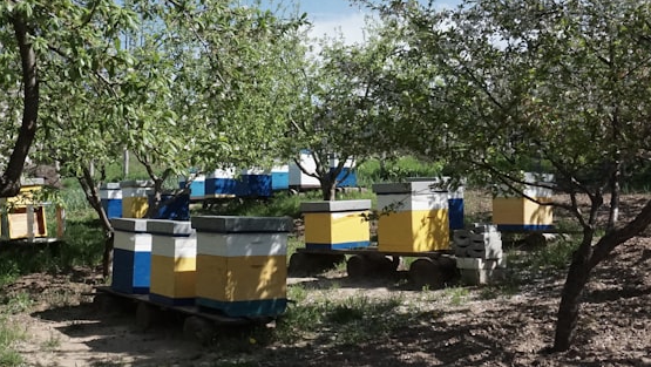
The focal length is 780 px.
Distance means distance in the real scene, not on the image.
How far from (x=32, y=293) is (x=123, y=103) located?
7.76m

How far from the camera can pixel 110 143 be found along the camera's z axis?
8.97m

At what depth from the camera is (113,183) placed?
19199 millimetres

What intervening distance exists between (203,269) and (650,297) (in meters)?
4.66

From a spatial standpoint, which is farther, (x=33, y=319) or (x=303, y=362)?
(x=33, y=319)

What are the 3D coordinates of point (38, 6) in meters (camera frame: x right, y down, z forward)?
(-1.71, -1.06, 4.54)

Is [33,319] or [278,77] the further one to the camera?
[278,77]

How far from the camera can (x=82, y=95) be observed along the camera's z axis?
583cm

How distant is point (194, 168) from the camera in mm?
10925

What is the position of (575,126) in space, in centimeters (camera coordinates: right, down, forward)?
(189, -44, 603)

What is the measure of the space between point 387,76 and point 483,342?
2.61m

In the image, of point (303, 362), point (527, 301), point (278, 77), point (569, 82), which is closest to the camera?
point (569, 82)

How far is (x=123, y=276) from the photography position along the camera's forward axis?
9.85 meters

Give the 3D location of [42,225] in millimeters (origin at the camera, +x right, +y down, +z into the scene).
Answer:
(-5987, 896, 16199)

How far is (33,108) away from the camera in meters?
5.20

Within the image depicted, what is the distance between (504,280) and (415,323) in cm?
267

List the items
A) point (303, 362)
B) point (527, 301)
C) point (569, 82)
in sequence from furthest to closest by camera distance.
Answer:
1. point (527, 301)
2. point (303, 362)
3. point (569, 82)

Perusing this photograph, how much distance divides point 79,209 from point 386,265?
14.5 m

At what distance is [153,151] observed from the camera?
5.20 metres

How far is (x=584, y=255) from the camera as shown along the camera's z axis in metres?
6.82

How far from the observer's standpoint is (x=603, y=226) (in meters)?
13.6

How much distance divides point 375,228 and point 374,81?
1008cm
